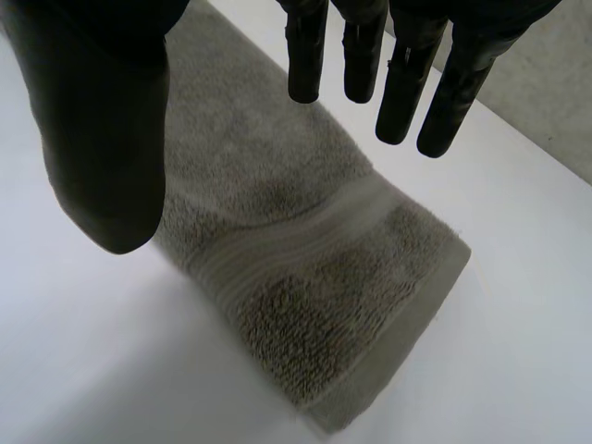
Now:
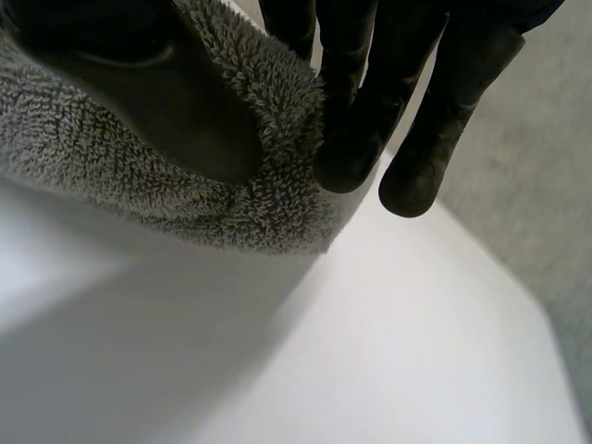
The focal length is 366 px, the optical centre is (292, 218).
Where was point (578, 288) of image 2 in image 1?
out of view
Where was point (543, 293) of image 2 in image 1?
out of view
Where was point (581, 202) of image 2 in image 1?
out of view
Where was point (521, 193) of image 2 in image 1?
out of view
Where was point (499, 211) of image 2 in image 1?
out of view
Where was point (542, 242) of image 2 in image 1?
out of view
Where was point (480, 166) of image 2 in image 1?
[586, 114]
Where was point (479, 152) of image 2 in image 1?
[585, 96]
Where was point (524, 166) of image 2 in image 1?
out of view
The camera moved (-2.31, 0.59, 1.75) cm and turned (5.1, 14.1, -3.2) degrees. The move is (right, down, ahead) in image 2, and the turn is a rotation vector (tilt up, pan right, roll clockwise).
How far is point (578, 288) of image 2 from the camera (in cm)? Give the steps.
In image 1: out of view, so can't triangulate
Depth by eye ≈ 60.4 cm
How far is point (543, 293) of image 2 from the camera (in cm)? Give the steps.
In image 1: out of view, so can't triangulate
Depth by eye ≈ 62.7 cm
